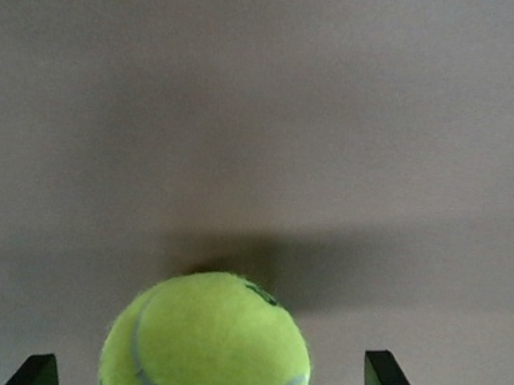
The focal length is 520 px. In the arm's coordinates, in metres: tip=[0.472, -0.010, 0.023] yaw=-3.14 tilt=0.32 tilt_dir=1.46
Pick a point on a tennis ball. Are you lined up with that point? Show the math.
Tennis ball: pixel (206, 365)
Going straight down, the gripper lands at: (211, 361)
Offset right in the image ≈ 0.000 m
Offset up in the image ≈ 0.013 m
Image right, in the arm's axes = (cos(yaw), sin(yaw)) = (cos(-3.14), sin(-3.14)) = (-1.000, -0.002)
Image up, in the arm's axes = (-sin(yaw), cos(yaw)) = (0.002, -1.000)
Move = offset right × image right + offset up × image up = 0.000 × (-1.000, -0.002) + 0.013 × (0.002, -1.000) = (0.000, -0.013) m
New position = tip + move = (0.472, -0.010) + (0.000, -0.013) = (0.472, -0.023) m
Length of the move = √(0.000² + (-0.013)²) = 0.013 m
Lined up (within 0.02 m)? 0.013 < 0.02, so yes
